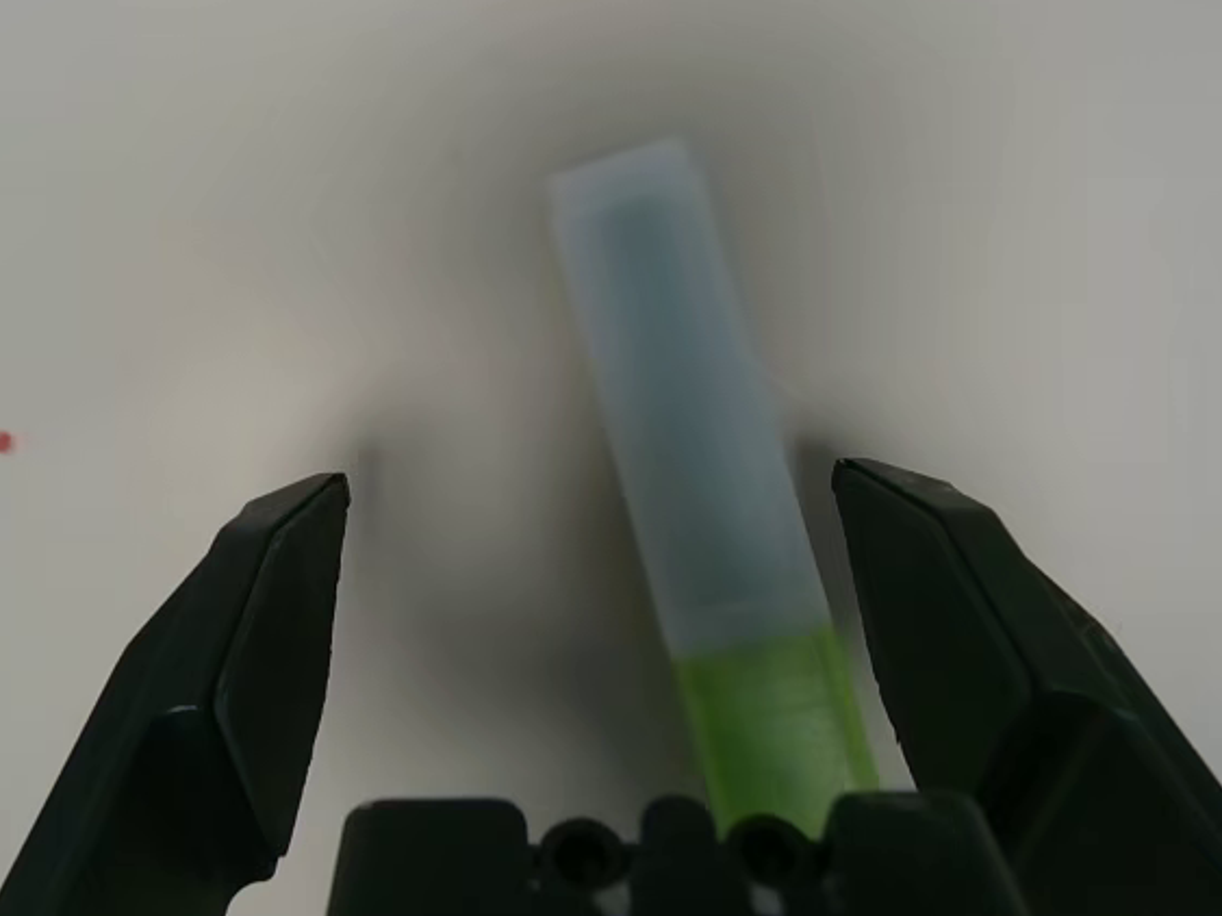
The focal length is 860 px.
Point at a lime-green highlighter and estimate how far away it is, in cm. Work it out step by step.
Pixel: (706, 541)
Edge pixels: (629, 518), (790, 474)
Span in the image = √((790 − 629)² + (518 − 474)²) = 167 px
Physical span ≈ 2.6 cm
Distance = focal length × physical span ÷ span in the image = 860 × 2.6 ÷ 167 = 13.4 cm
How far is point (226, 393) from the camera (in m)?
0.148
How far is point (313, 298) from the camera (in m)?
0.145
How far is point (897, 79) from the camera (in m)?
0.128
